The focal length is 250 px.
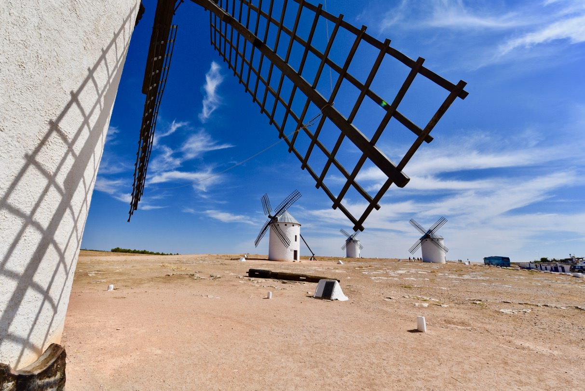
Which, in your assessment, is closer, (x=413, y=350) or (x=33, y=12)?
(x=33, y=12)

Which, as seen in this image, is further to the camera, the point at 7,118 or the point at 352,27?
the point at 352,27

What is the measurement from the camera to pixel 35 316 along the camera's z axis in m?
2.13

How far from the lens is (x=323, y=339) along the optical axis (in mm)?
4969

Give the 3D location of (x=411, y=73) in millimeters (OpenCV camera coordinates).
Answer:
(1580, -1622, 3361)

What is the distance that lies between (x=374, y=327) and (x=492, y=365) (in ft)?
7.50

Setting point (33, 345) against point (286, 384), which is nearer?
point (33, 345)

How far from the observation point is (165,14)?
6727 millimetres

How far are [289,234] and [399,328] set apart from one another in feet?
76.1

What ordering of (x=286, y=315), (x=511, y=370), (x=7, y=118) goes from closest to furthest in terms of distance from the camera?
(x=7, y=118) → (x=511, y=370) → (x=286, y=315)

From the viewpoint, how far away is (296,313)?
6844mm

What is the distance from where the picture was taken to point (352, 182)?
4.04 m

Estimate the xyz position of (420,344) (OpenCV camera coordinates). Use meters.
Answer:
(2.46, 2.88, 4.88)

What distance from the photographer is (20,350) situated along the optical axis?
6.60 feet

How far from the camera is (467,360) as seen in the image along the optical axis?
4254 millimetres

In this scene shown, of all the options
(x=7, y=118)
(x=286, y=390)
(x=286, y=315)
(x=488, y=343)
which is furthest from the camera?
(x=286, y=315)

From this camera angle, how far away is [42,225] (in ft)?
6.90

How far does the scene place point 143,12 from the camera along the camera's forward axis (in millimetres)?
4656

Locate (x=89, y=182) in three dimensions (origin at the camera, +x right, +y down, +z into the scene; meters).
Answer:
(-2.24, -0.14, 2.80)

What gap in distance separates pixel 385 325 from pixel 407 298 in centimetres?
417

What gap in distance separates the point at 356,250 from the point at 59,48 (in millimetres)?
51011

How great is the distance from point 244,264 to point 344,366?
1713 cm

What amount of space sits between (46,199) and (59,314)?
1239 mm
